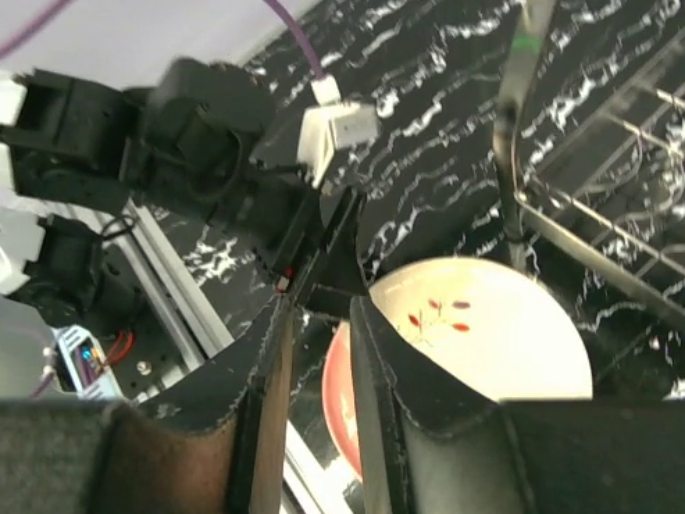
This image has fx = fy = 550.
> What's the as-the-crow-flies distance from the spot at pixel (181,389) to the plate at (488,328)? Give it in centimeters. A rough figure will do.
Approximately 40 centimeters.
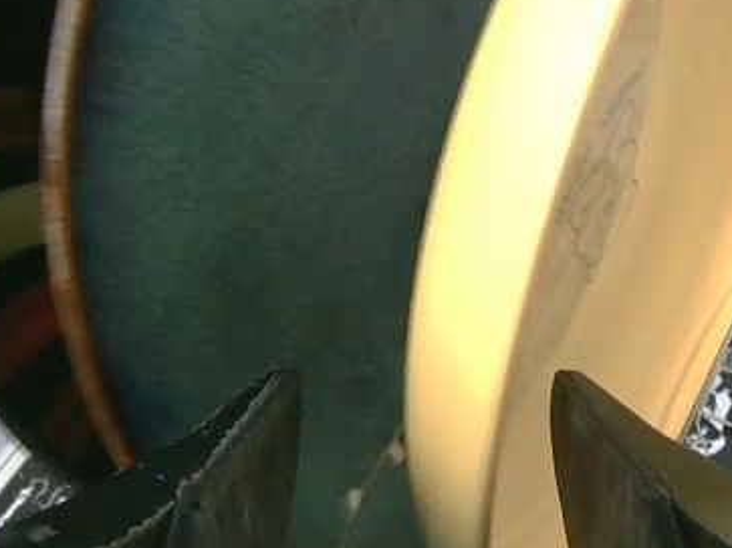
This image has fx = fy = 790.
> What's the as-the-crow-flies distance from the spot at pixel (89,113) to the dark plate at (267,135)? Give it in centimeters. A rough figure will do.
Approximately 4 centimeters.
